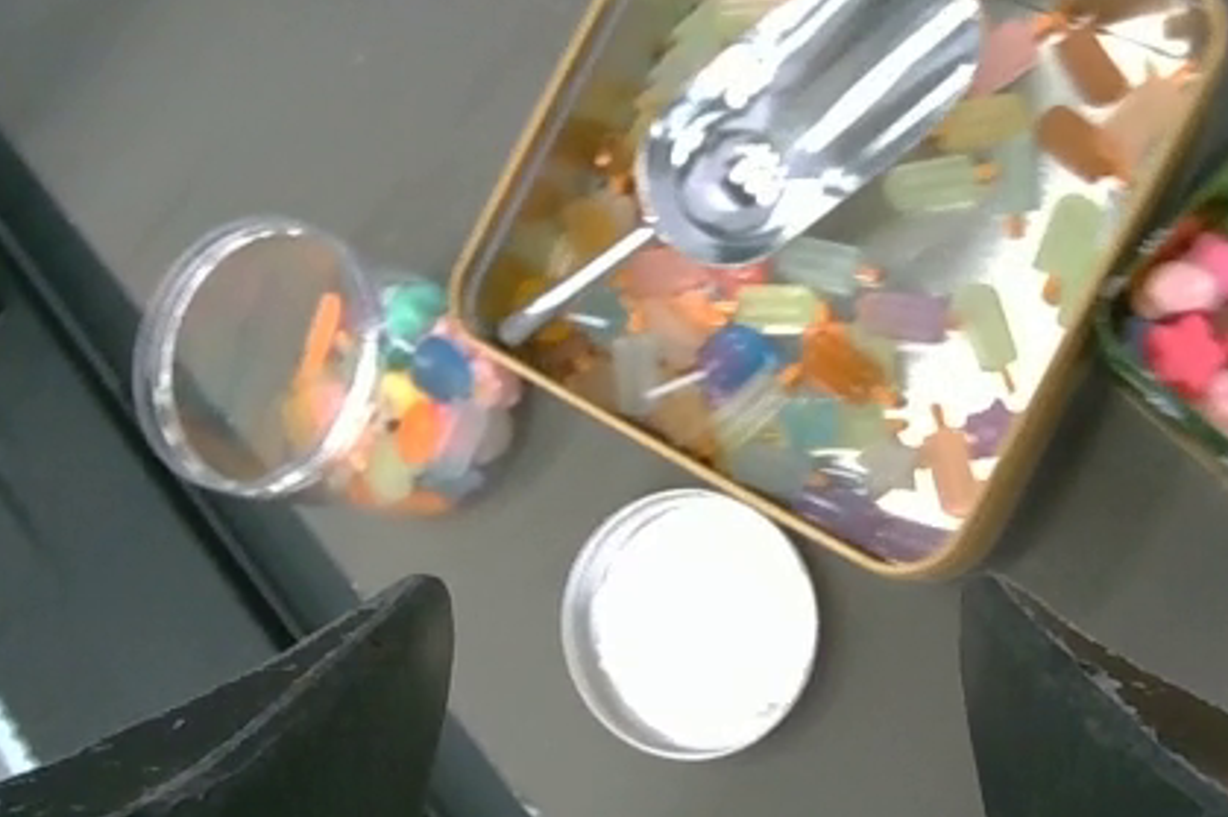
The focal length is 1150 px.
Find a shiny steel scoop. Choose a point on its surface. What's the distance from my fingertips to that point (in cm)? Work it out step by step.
Where the fingertips would meet: pixel (703, 599), depth ≈ 14.9 cm
Shiny steel scoop: pixel (845, 74), depth ≈ 33.9 cm
Forward = object depth − fingertip depth = 33.9 − 14.9 = 19.0 cm
Right of the fingertips ≈ 3.7 cm
Down from the fingertips ≈ -12.9 cm
Straight-line distance = √(forward² + right² + down²) = √(19.0² + 3.7² + (-12.9)²) = 23.3 cm
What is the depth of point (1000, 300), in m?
0.358
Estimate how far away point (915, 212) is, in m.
0.372
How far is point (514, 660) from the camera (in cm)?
40.6
